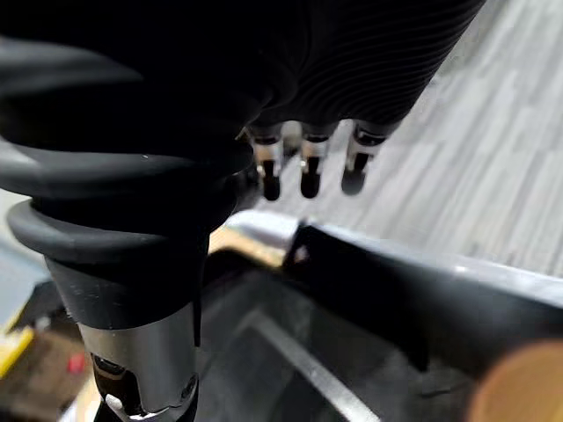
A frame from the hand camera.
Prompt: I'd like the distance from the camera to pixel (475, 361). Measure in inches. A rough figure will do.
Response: 4 in

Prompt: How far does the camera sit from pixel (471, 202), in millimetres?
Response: 659 mm

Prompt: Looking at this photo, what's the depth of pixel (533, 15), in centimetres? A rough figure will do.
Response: 90 cm

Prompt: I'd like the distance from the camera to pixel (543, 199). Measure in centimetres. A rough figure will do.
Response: 56 cm

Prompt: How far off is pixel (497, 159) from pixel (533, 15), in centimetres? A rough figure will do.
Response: 70 cm

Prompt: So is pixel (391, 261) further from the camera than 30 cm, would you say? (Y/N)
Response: N

